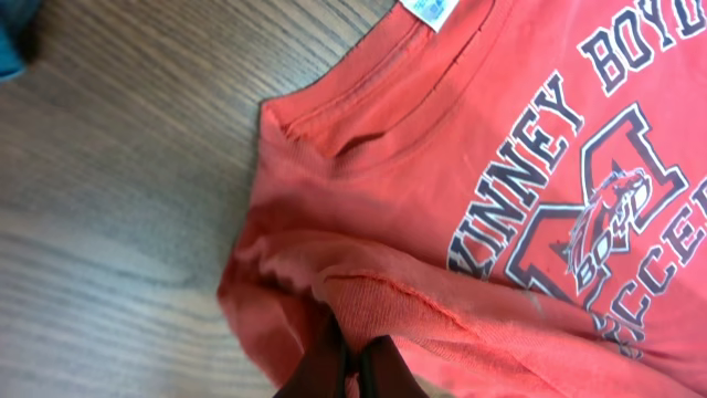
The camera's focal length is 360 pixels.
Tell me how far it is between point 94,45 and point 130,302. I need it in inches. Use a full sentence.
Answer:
The direct distance between point 94,45 and point 130,302 works out to 5 inches.
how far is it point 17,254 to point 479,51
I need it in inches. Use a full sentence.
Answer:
Measured point to point, point 17,254 and point 479,51 are 10 inches apart.
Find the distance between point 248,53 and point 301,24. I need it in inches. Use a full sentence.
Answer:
As the crow flies, point 248,53 to point 301,24 is 1 inch.
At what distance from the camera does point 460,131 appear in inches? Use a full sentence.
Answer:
The distance from the camera to point 460,131 is 8 inches.
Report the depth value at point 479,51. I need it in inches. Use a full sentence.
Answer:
Point 479,51 has a depth from the camera of 8 inches.
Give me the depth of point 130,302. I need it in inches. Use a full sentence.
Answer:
The camera is separated from point 130,302 by 7 inches.
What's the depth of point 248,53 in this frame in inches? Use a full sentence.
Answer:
Looking through the camera, point 248,53 is about 7 inches away.
